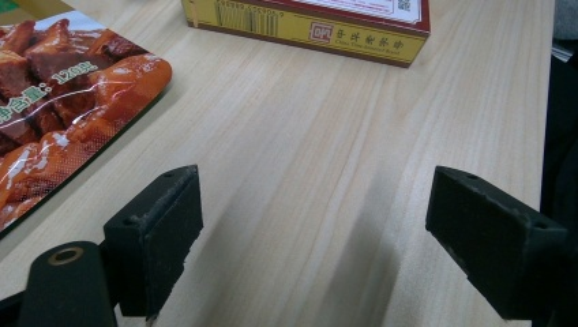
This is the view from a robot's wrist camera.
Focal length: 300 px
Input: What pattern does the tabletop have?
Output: It has a pale wood-grain pattern of fine streaks.
Input: How far back from the lens is the box at pixel (321, 21)?
Output: 0.143 meters
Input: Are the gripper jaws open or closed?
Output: The jaws are open, with a wide gap between them.
Input: what is distance of the point at (496, 30) to the camera
Output: 0.178 meters
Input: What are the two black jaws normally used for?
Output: Gripping objects
